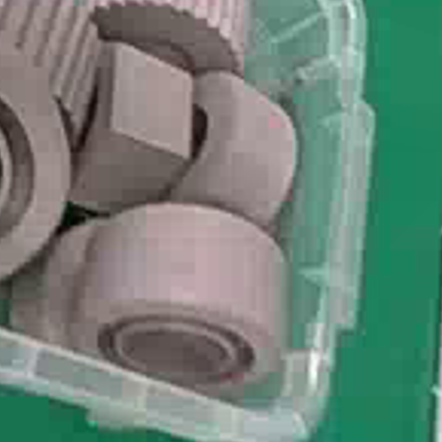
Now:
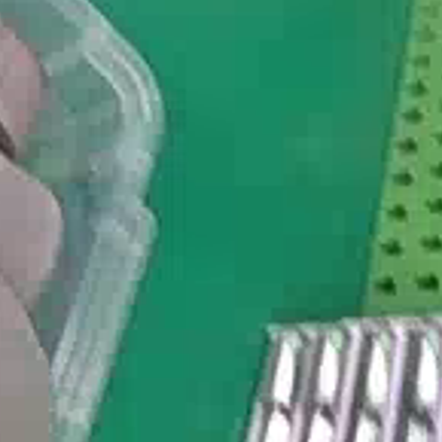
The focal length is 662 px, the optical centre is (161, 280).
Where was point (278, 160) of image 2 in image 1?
[426, 64]
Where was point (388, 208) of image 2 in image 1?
out of view
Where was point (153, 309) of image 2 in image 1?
hidden
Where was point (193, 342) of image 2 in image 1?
[379, 247]
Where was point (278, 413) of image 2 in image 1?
out of view
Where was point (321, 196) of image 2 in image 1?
out of view
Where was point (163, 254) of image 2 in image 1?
hidden
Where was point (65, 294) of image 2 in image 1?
[313, 186]
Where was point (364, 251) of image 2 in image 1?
out of view
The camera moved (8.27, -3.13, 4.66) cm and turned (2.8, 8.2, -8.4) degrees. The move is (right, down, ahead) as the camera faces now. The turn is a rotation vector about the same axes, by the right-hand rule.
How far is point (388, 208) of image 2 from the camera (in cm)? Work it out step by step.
Same point in image 1: out of view, so can't triangulate
Estimated depth ≈ 81.0 cm
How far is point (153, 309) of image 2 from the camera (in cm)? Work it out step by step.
Same point in image 1: hidden, so can't triangulate
Estimated depth ≈ 53.7 cm
